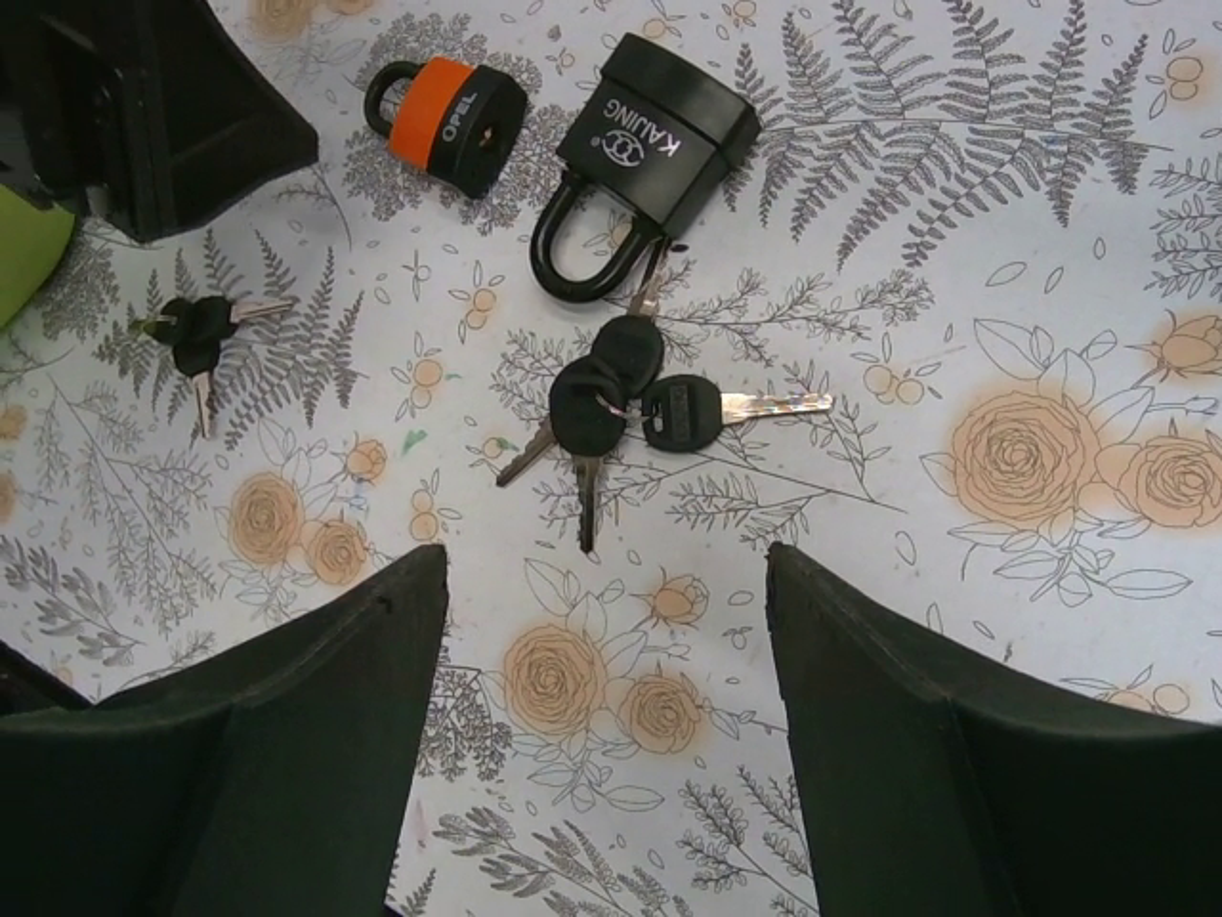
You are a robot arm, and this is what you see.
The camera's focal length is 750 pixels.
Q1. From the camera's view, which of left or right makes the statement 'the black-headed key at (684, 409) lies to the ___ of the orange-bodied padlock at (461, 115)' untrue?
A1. left

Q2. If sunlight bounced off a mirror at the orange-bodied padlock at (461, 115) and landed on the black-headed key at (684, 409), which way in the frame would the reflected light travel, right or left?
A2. right

